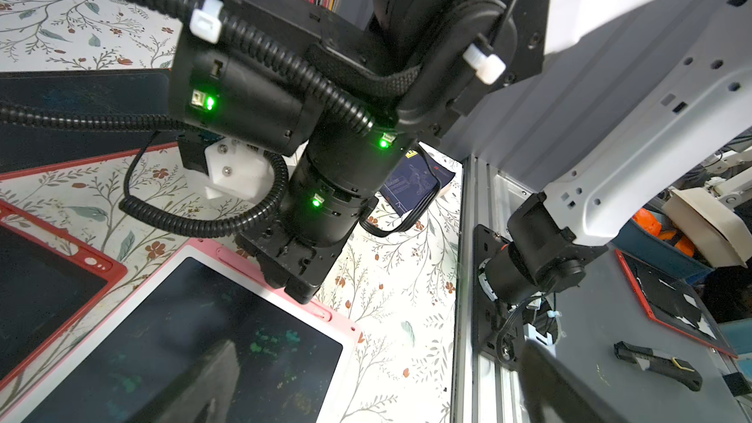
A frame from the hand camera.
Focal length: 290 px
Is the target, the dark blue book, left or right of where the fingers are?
right
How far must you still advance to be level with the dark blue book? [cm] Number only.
35.7
